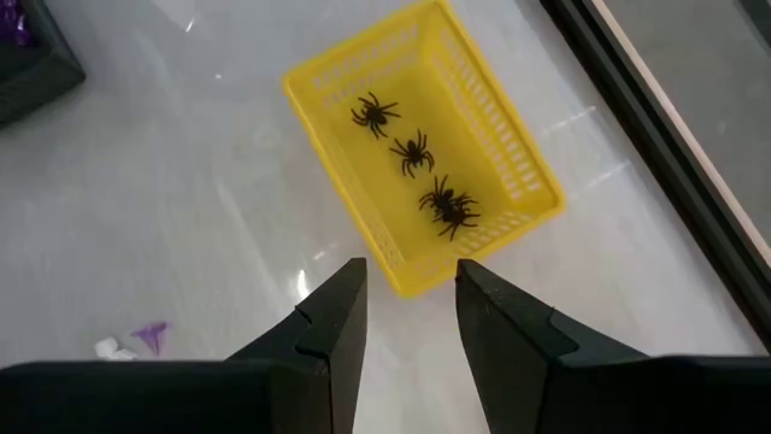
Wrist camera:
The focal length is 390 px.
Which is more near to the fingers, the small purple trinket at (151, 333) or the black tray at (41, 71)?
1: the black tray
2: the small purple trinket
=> 2
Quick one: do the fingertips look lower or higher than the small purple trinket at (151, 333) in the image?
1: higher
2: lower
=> 1
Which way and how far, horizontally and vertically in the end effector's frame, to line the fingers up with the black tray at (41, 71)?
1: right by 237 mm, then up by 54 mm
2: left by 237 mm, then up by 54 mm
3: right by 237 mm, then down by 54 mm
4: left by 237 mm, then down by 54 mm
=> 2
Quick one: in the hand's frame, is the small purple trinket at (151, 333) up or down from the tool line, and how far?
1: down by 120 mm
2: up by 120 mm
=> 1
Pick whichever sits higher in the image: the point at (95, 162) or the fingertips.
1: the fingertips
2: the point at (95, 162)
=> 2
